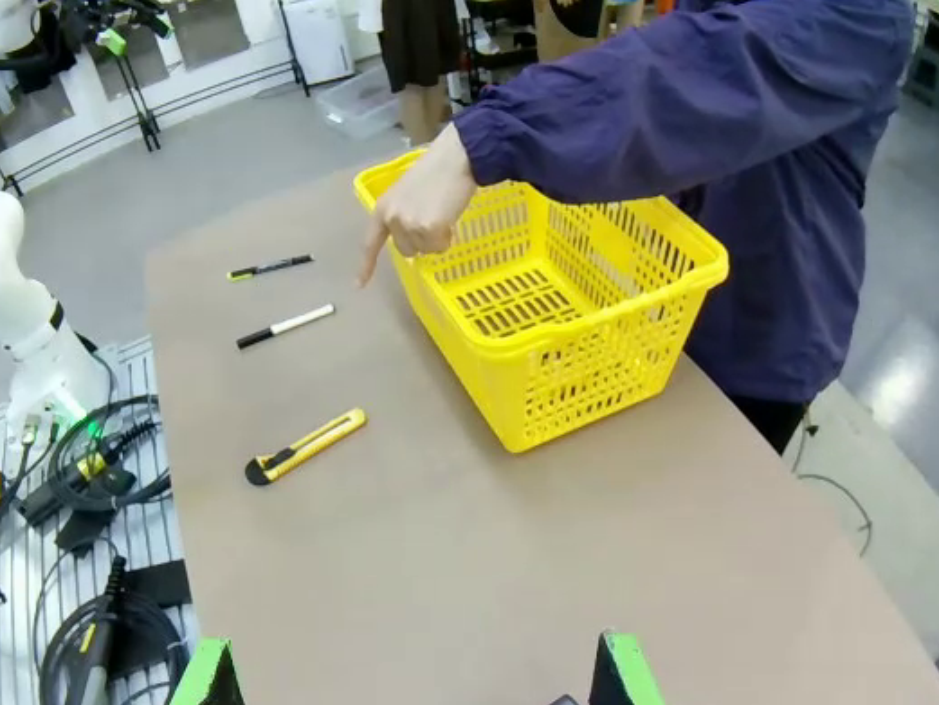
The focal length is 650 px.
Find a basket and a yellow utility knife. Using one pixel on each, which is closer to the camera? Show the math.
Basket: at (527, 336), depth ≈ 48.5 cm
Yellow utility knife: at (267, 467), depth ≈ 68.7 cm
Comparison: 48.5 < 68.7
Closer to the camera: basket
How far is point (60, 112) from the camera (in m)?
3.44
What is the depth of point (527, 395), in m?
0.56
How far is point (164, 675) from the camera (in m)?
0.71
